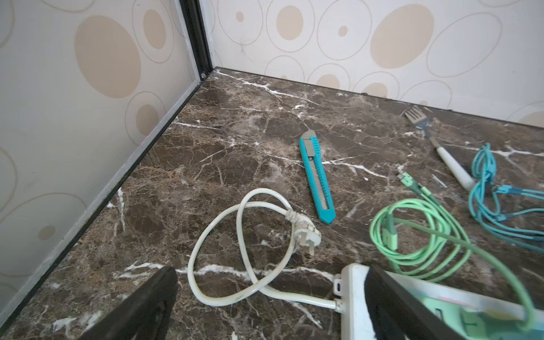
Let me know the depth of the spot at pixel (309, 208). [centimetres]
Approx. 27.2 cm
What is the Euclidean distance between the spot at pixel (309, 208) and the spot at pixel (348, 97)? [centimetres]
Approx. 27.5 cm
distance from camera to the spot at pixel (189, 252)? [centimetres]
Approx. 23.5 cm
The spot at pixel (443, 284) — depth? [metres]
Approx. 0.225 m
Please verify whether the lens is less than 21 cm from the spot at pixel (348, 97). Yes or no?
No
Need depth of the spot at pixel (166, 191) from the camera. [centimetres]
Approx. 28.0 cm
